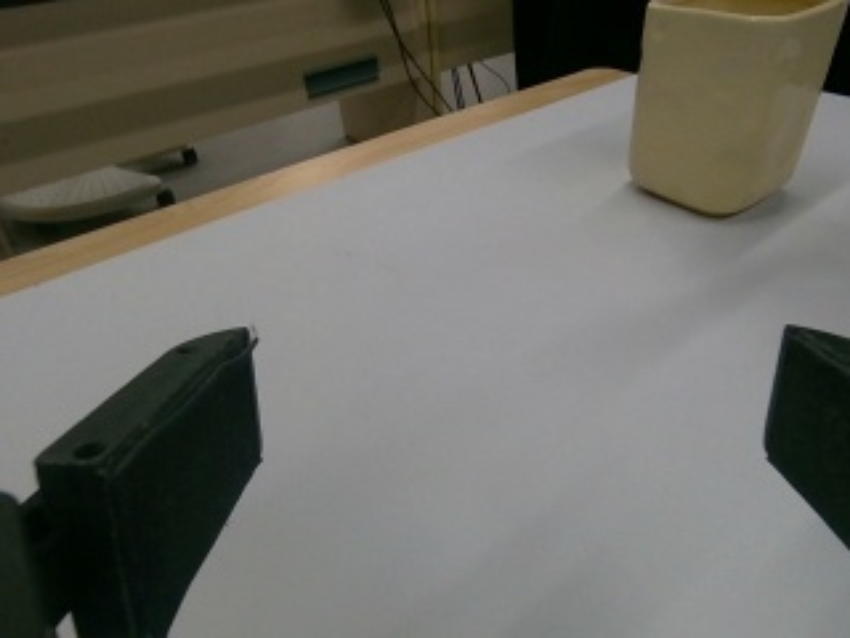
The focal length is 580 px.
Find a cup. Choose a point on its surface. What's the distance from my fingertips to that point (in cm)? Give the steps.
Where the fingertips would meet: at (498, 357), depth ≈ 11.4 cm
Cup: at (731, 102), depth ≈ 29.6 cm
Forward = object depth - fingertip depth = 29.6 - 11.4 = 18.2 cm
Right of the fingertips ≈ 13.6 cm
Down from the fingertips ≈ -12.0 cm
Total distance = sqrt(forward^2 + right^2 + down^2) = sqrt(18.2^2 + 13.6^2 + (-12.0)^2) = 25.7 cm
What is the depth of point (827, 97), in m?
0.485
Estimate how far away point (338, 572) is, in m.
0.183
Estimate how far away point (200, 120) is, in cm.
132.0
